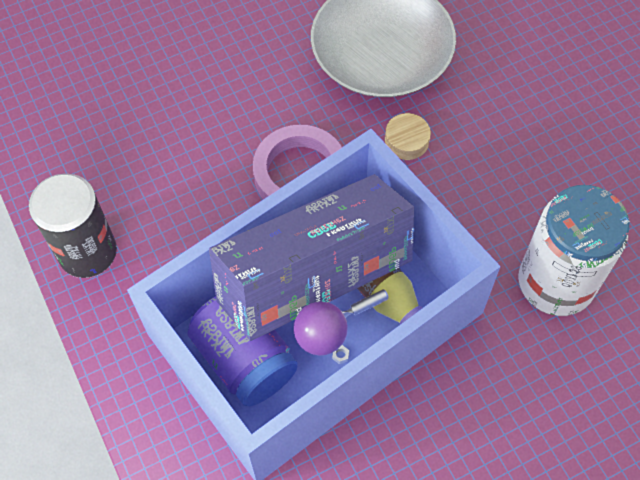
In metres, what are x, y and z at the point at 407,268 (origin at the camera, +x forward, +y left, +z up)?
(1.068, -0.096, -0.031)

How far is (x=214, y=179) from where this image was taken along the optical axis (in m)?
1.12

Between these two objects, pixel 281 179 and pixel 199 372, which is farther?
pixel 281 179

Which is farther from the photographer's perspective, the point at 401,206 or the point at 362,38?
the point at 362,38

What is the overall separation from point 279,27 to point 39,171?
0.35 m

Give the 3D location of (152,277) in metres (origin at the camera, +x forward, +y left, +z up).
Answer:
(0.937, 0.162, -0.036)

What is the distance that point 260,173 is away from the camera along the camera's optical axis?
3.605 feet

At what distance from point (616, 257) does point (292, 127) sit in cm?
40.0

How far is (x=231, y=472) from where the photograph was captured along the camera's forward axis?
0.97 m

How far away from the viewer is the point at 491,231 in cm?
109.1

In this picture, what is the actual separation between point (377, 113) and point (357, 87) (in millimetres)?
39

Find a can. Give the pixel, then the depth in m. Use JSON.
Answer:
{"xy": [73, 225], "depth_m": 0.963}

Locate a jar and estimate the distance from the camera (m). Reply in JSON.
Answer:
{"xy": [573, 249], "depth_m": 0.916}

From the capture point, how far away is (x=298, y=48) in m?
1.21

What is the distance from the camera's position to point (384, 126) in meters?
1.15

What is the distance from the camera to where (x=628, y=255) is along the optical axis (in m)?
1.08

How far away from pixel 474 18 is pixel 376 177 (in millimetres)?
344

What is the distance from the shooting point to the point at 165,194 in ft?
3.66

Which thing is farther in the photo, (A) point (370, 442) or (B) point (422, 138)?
(B) point (422, 138)
